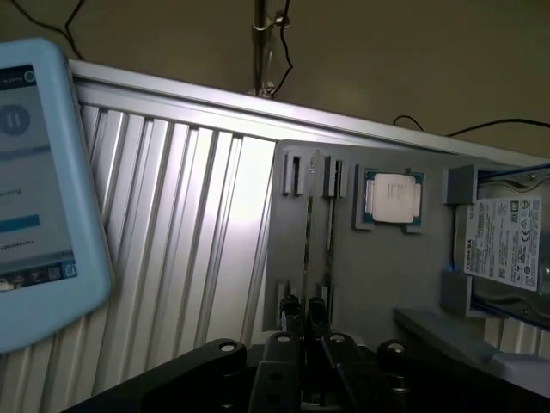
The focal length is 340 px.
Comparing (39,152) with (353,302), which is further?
(353,302)

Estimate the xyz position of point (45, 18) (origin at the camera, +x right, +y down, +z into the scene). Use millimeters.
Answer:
(-763, -640, 1117)

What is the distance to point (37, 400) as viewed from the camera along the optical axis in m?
0.284

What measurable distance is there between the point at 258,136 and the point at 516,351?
32.0cm

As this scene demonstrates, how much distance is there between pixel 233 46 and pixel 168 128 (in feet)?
3.295

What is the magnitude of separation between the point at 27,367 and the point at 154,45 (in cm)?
112.5

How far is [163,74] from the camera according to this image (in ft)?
3.761

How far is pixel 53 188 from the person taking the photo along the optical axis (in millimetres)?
252

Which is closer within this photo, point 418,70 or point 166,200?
point 166,200

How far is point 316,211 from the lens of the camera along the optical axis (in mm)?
299

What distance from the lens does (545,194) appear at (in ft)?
0.703

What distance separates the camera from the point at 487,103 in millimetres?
1241

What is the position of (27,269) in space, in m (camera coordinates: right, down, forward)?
(-0.187, 0.045, 0.253)

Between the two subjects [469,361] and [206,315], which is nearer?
[469,361]

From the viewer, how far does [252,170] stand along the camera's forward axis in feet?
0.998

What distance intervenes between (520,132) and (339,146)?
51.45 inches

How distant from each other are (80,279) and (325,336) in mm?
216

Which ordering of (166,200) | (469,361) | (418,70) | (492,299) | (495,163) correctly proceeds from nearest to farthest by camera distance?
(469,361) → (492,299) → (166,200) → (495,163) → (418,70)

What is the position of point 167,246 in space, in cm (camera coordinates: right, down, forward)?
(-9.4, 3.2, 29.8)

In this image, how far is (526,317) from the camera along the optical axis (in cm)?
21.4

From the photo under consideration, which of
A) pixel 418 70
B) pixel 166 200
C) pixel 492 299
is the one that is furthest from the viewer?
pixel 418 70

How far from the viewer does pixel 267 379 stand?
8.3 cm

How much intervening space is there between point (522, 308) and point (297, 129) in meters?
0.219
